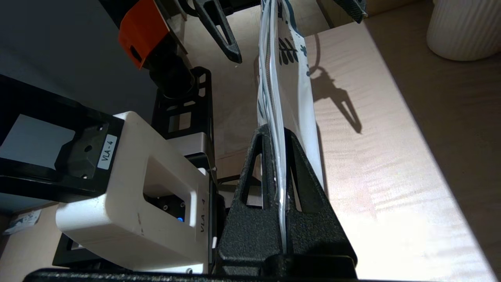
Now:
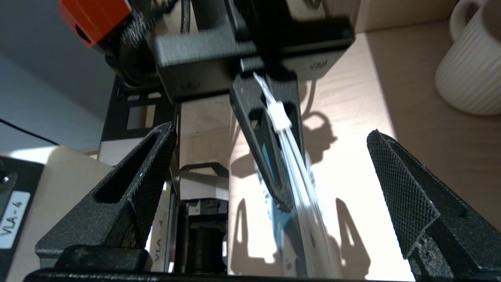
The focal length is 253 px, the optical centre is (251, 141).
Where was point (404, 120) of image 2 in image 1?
[404, 76]
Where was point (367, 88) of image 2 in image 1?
[369, 58]
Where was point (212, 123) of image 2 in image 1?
[239, 143]
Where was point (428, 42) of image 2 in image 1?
[417, 16]
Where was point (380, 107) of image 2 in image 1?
[382, 70]
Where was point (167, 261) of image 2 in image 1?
[210, 235]
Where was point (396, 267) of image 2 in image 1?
[412, 187]
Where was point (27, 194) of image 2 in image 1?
[115, 138]
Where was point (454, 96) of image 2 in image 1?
[444, 48]
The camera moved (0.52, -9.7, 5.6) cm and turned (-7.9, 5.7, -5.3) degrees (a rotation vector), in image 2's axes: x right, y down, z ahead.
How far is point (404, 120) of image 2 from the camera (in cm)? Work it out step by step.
Match in image 1: (404, 76)
Lens distortion: small
Corrected for the turn = (404, 76) rotated by (7.9, -5.7, 5.3) degrees = (384, 55)
Disparity in y = 55 − 120 = -65 px
Pixels from centre = 55 − 141 = -86 px
Depth = (focal length × move down − pixels from centre × move ahead) ÷ disparity = (253 × (-9.7) − (-86) × 5.6) ÷ (-65) = (-2454.1 − (-481.6)) ÷ (-65) = -1972.5 ÷ (-65) = 30.3 cm
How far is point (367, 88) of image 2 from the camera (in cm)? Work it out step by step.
Match in image 1: (369, 58)
Lens distortion: small
Corrected for the turn = (369, 58) rotated by (7.9, -5.7, 5.3) degrees = (354, 32)
Disparity in y = 32 − 88 = -56 px
Pixels from centre = 32 − 141 = -109 px
Depth = (focal length × move down − pixels from centre × move ahead) ÷ disparity = (253 × (-9.7) − (-109) × 5.6) ÷ (-56) = (-2454.1 − (-610.4)) ÷ (-56) = -1843.7 ÷ (-56) = 32.9 cm
